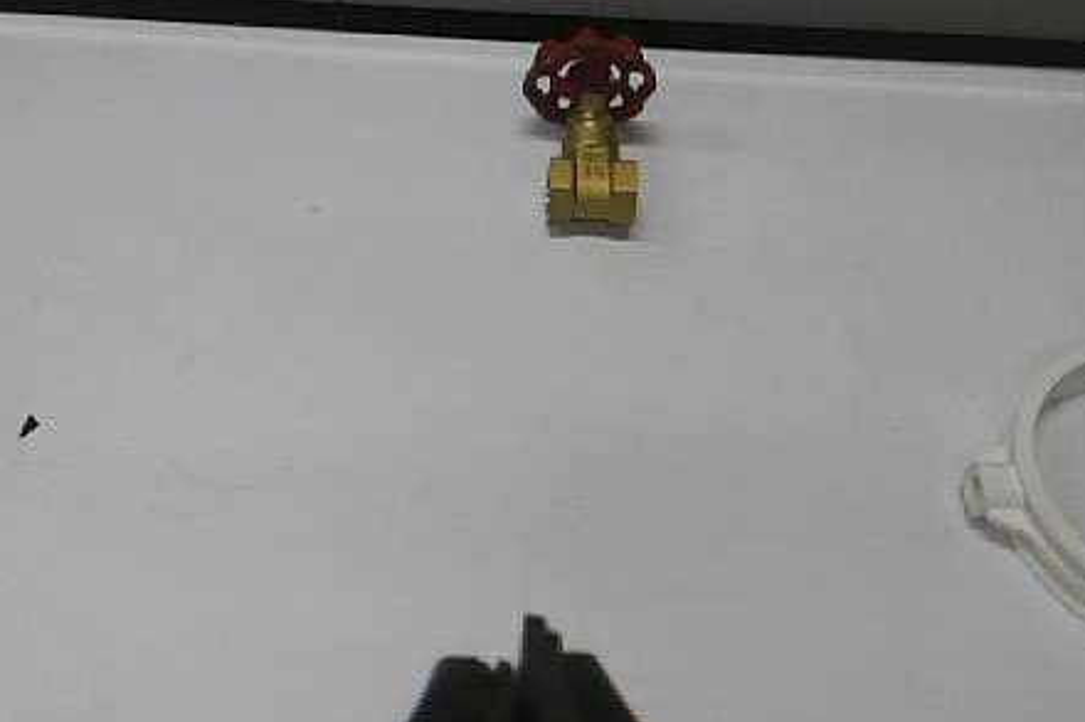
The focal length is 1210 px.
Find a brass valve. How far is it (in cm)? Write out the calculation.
Position in the image: (590, 82)
Endpoints: (584, 219), (591, 29)
Apparent span = √((591 − 584)² + (219 − 29)²) = 190 px
True span ≈ 7.3 cm
Depth = focal length × true span / apparent span = 1210 × 7.3 / 190 = 46.5 cm
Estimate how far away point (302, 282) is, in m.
0.44
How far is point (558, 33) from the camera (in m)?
0.55
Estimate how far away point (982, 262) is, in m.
0.47
